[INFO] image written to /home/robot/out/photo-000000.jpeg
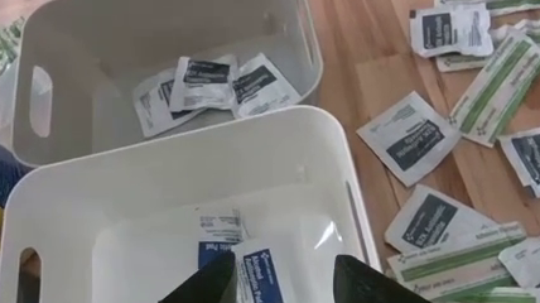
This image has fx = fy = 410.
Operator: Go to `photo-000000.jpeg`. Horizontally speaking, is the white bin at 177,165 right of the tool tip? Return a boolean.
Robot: false
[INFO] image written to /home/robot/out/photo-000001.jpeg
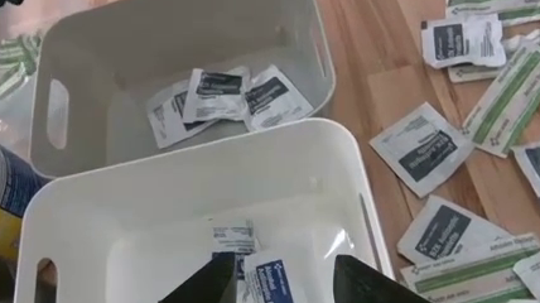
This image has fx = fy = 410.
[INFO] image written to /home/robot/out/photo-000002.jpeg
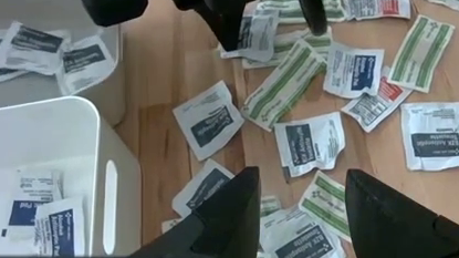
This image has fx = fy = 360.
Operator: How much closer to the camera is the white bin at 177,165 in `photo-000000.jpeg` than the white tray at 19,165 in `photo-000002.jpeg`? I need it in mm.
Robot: 44 mm
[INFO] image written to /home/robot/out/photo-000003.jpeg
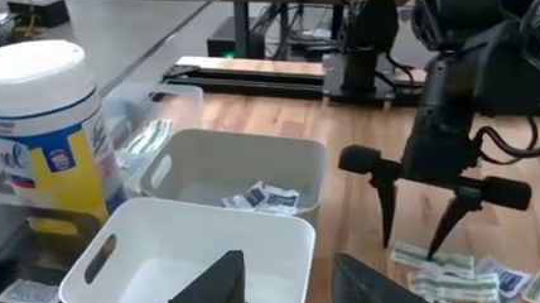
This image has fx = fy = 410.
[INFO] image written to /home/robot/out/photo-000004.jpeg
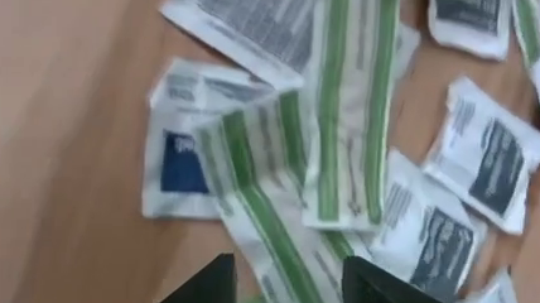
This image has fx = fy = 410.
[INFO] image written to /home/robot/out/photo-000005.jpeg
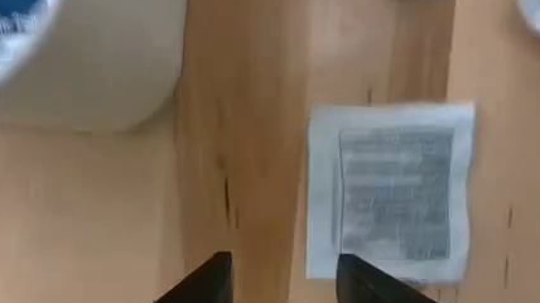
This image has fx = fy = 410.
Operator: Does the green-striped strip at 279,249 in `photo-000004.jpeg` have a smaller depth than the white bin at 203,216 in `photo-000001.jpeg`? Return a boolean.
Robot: true
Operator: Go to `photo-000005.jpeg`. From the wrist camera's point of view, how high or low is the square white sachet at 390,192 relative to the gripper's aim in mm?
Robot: 17 mm up
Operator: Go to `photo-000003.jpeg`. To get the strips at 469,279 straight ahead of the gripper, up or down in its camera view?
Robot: down
